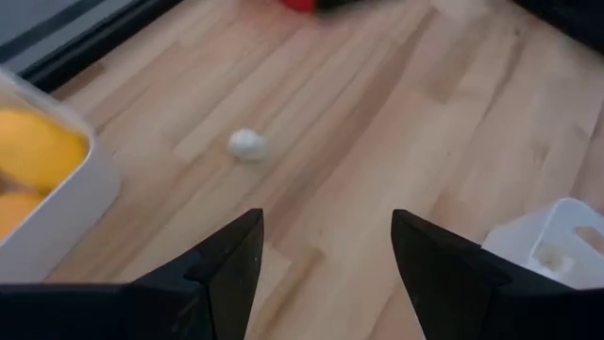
[request] can u tell if the orange fruit at (20, 203) is left or right of gripper
[reply] Left.
[request] What is the depth value of the orange fruit at (20, 203) (cm)? Roughly is fine.
[reply] 21 cm.
